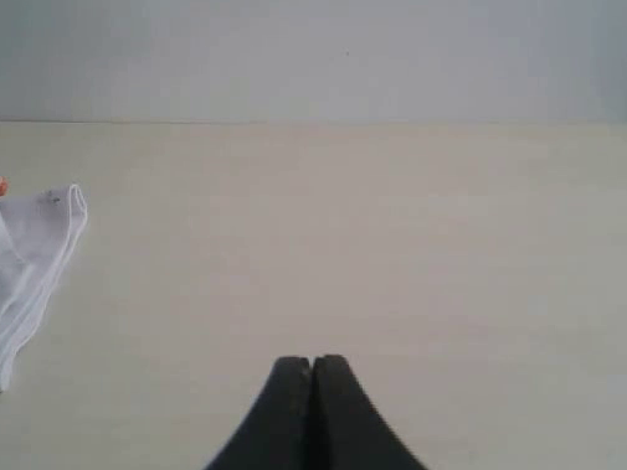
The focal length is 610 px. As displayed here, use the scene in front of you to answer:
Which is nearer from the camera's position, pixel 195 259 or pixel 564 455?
pixel 564 455

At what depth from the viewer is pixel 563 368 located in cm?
38.1

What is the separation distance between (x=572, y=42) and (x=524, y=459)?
0.488 meters

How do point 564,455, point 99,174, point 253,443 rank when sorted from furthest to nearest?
point 99,174 > point 564,455 > point 253,443

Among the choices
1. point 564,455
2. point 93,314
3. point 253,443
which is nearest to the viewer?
point 253,443

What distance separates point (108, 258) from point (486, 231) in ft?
0.996

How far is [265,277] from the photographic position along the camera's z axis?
1.474 feet

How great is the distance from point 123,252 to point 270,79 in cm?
28.1

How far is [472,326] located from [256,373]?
14.9 centimetres

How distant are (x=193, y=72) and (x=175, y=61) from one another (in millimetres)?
21

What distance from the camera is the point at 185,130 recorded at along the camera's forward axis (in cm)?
66.8

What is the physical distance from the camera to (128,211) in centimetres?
51.9

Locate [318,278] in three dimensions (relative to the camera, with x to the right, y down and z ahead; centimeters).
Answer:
(0.4, 3.2, 45.0)

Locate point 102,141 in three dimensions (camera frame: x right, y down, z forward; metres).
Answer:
(-0.219, -0.097, 0.635)

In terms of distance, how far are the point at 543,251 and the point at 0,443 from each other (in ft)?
1.303

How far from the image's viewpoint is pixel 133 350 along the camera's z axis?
0.380 m

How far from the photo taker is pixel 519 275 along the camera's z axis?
0.463 m

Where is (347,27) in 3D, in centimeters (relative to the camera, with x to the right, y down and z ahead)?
(3.4, -21.3, 62.9)

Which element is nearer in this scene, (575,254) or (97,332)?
(97,332)

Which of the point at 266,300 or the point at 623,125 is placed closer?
the point at 266,300

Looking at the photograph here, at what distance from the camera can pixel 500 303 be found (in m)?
0.433

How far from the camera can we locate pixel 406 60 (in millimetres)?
654

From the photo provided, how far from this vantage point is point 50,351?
1.233 ft
